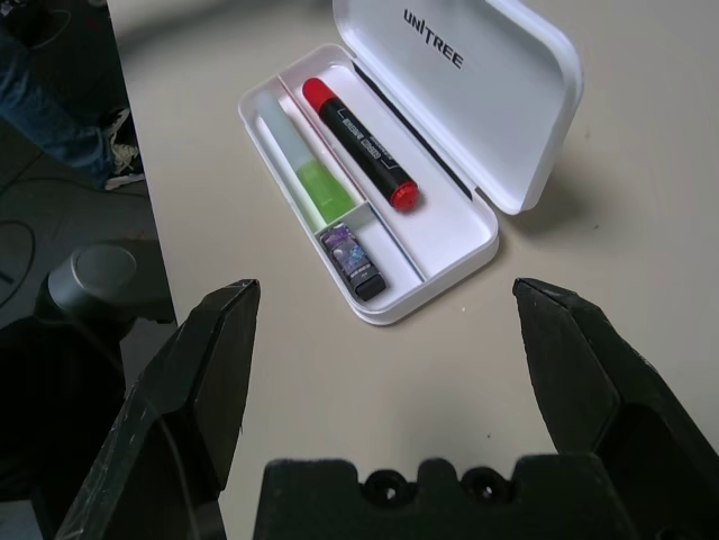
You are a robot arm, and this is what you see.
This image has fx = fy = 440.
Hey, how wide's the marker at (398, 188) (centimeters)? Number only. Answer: 1.7
